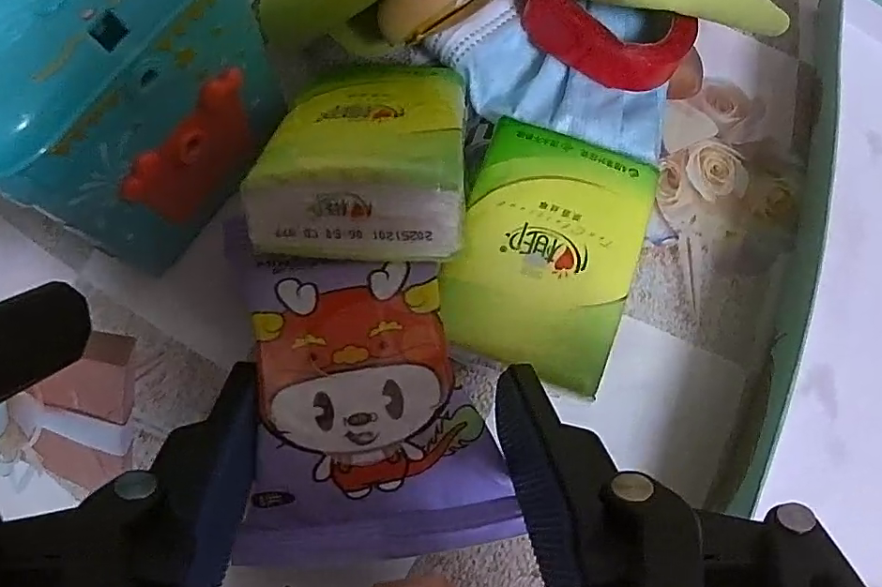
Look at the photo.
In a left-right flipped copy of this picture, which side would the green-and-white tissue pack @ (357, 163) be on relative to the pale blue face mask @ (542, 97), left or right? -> right
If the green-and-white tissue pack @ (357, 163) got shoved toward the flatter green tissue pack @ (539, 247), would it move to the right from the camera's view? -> yes
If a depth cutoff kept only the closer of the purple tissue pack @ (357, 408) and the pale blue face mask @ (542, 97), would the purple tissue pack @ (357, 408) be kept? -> yes
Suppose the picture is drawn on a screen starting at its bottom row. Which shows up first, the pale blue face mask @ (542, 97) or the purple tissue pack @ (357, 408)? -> the purple tissue pack
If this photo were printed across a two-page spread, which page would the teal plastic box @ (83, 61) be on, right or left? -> left
